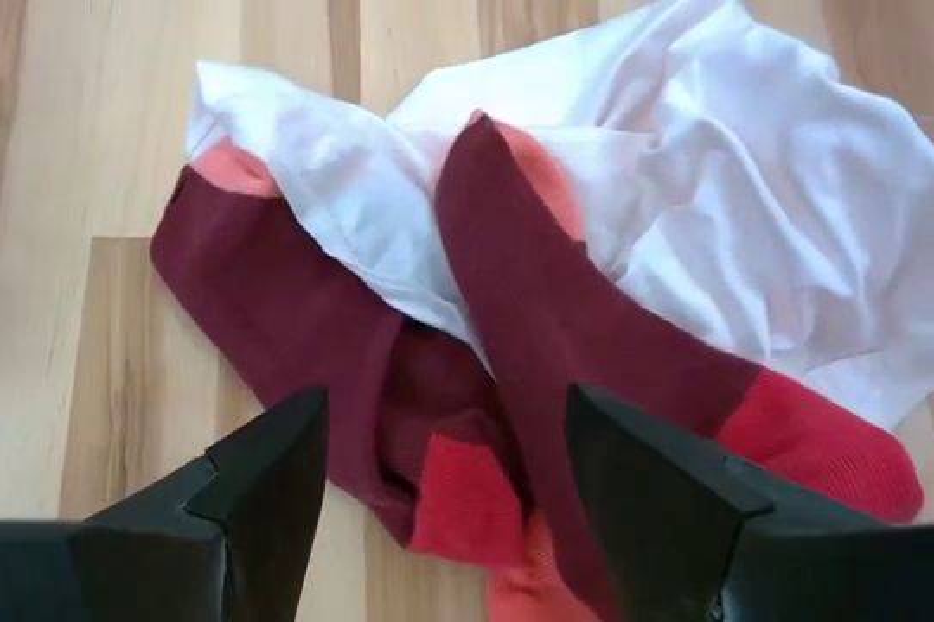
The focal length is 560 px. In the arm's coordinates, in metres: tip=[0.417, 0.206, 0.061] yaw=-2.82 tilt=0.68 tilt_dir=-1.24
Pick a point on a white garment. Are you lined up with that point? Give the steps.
White garment: pixel (697, 190)
Spot straight below the gripper: (435, 432)
Gap right in the image: about 0.071 m
Gap up in the image: about 0.063 m
Image right, in the arm's axes = (cos(yaw), sin(yaw)) = (cos(-2.82), sin(-2.82)) = (-0.949, -0.316)
Image up, in the arm's axes = (-sin(yaw), cos(yaw)) = (0.316, -0.949)
Move = gap right * image right + gap up * image up = 0.071 * (-0.949, -0.316) + 0.063 * (0.316, -0.949) = (-0.047, -0.082) m
Target = tip + move = (0.417, 0.206) + (-0.047, -0.082) = (0.370, 0.124) m
Length of the move = sqrt((-0.047)^2 + (-0.082)^2) = 0.095 m
Lined up (within 0.02 m)? 0.095 >= 0.02, so no
